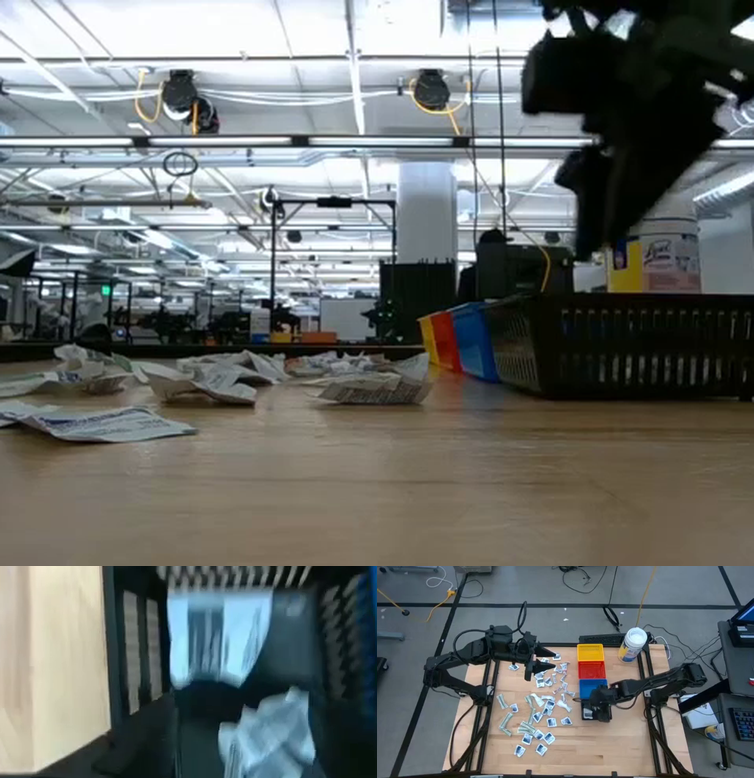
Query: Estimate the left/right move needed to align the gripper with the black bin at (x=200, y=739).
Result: 0.016 m to the left.
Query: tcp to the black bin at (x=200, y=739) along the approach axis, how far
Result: Approximately 0.060 m.
